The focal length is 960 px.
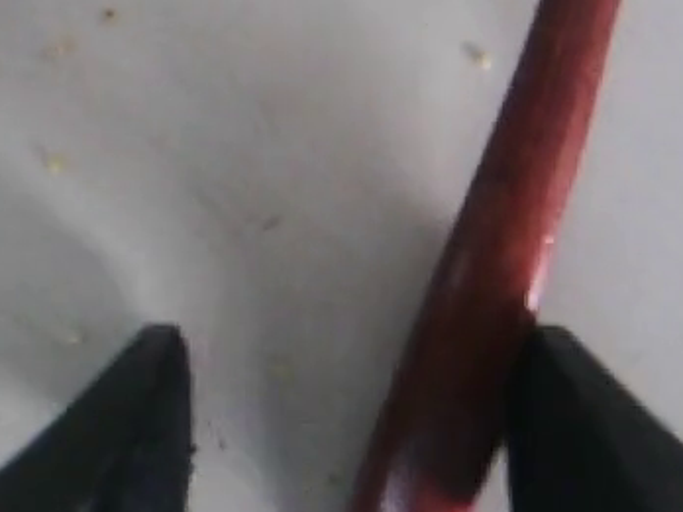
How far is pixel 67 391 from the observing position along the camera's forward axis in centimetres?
12.9

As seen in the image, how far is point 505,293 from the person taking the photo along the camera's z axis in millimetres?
117

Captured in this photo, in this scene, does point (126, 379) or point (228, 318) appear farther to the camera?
point (228, 318)

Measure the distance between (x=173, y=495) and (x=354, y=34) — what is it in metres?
0.059

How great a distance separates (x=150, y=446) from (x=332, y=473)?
0.035m

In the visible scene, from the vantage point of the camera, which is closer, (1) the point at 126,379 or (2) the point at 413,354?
(1) the point at 126,379

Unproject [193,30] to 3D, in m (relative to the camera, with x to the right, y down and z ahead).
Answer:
(-0.018, -0.027, 0.116)

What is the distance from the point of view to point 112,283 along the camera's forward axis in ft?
0.410

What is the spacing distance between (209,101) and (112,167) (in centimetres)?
1.5

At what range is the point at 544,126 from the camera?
116 millimetres

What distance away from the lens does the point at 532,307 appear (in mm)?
121

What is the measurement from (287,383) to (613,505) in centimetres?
5.0

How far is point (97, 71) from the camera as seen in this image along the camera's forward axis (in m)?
0.117

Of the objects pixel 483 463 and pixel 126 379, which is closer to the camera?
pixel 126 379

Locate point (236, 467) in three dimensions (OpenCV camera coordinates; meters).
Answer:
(-0.014, 0.028, 0.132)

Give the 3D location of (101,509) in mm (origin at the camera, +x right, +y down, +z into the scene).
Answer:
(-21, 22, 88)

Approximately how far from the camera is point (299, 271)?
125 mm

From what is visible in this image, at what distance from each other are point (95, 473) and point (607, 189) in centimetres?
7.1

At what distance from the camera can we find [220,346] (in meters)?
0.127

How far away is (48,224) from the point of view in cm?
12.3

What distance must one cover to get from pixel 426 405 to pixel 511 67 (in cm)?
4.3
